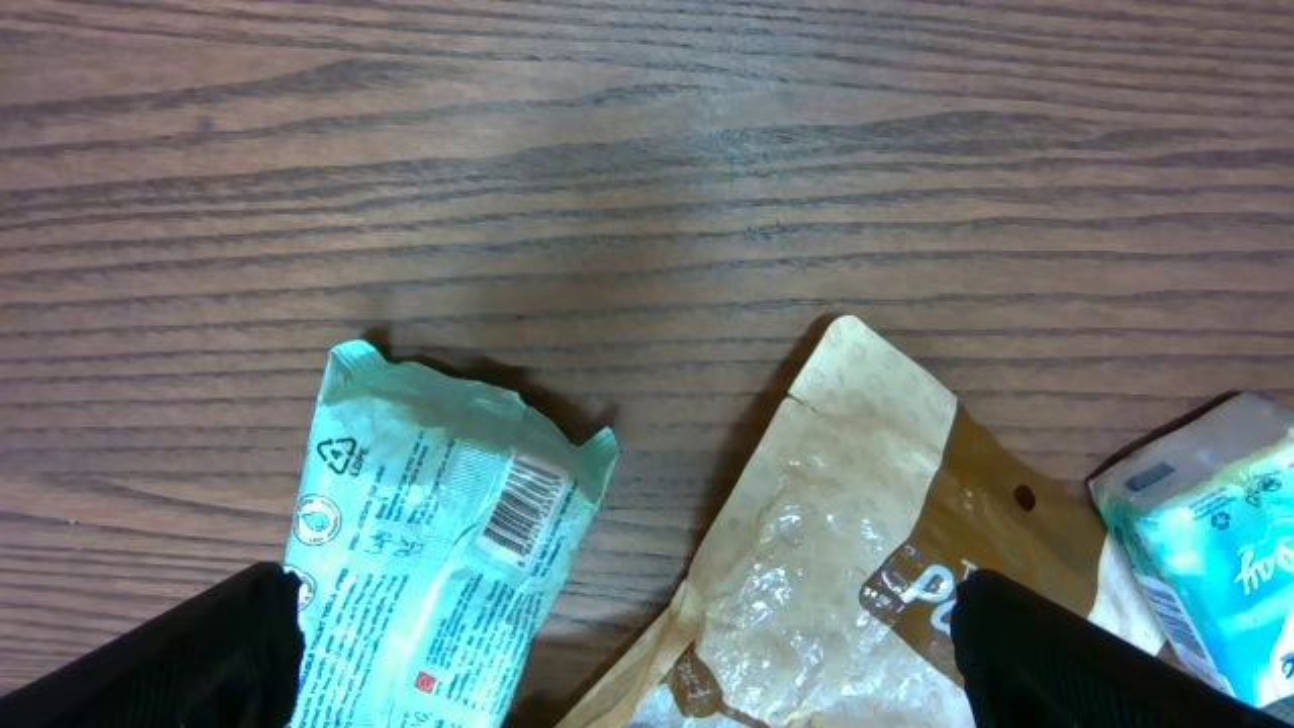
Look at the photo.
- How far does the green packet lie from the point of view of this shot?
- 16.6 cm from the camera.
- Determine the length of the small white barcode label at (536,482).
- It measures roughly 2.8 cm.
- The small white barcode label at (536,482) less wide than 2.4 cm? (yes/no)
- Yes
